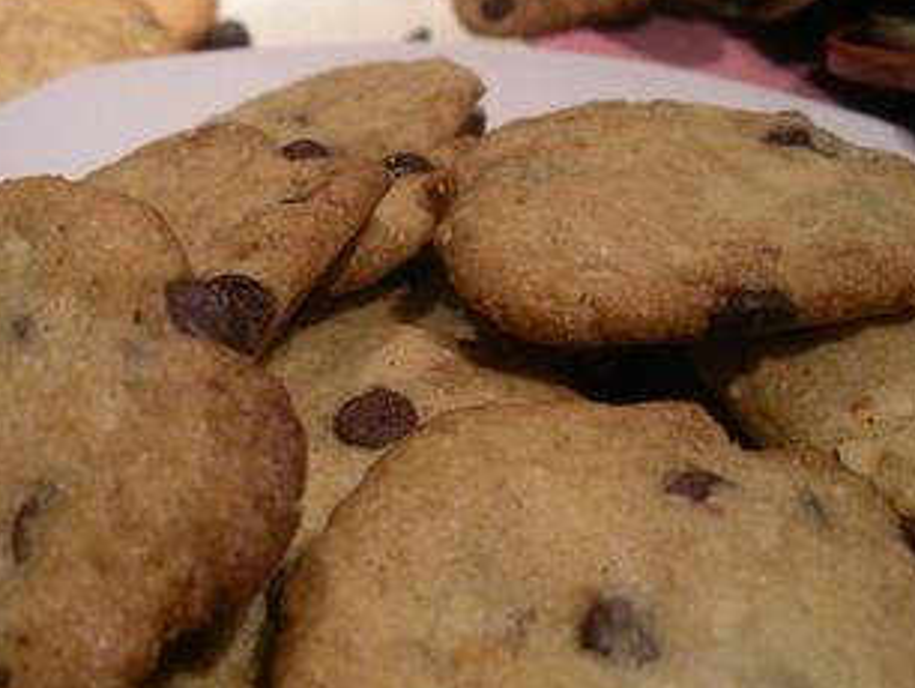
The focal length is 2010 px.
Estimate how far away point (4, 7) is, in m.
0.370
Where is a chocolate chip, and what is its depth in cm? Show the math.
Location: (222, 309)
Edges: (165, 297), (273, 321)
Span in the image = √((273 - 165)² + (321 - 297)²) = 111 px
Real span ≈ 1.3 cm
Depth = focal length × real span / span in the image = 2010 × 1.3 / 111 = 23.5 cm
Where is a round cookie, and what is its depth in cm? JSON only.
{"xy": [689, 228], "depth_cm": 25.0}
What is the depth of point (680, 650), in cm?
21.6
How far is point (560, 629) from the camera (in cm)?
21.8
